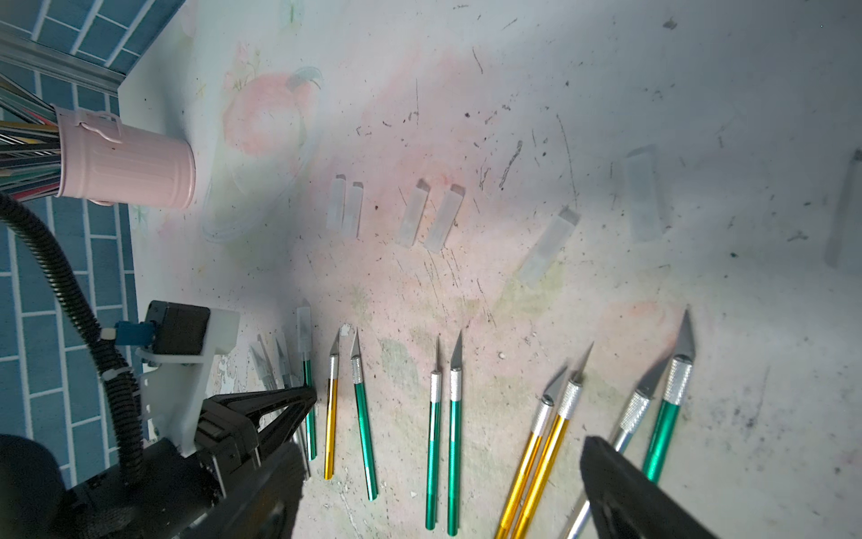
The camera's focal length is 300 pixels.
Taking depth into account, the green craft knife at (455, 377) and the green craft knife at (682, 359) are 12.8 centimeters apart.
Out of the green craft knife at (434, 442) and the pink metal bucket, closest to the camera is the green craft knife.
